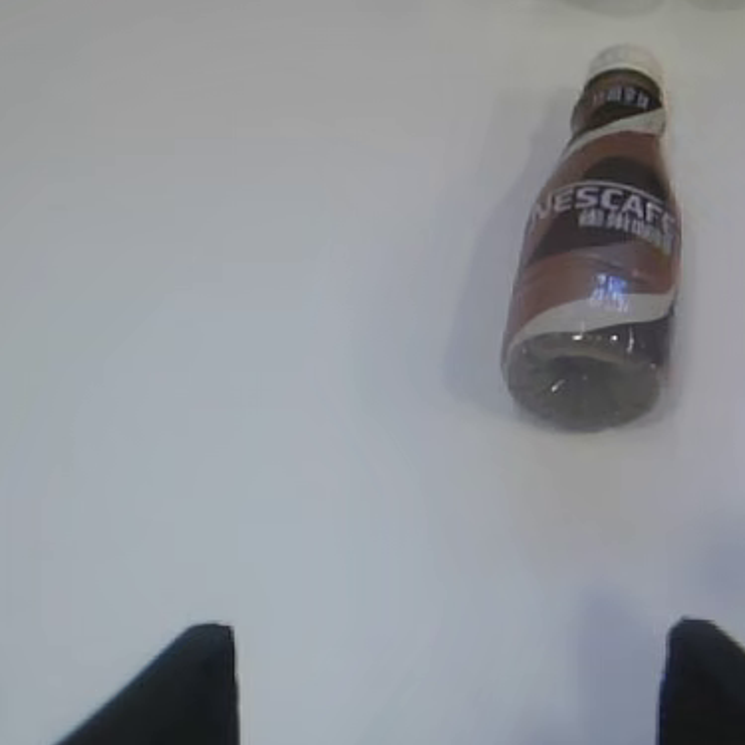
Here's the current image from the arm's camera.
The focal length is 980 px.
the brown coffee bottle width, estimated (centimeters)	5.2
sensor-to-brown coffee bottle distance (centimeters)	31.8
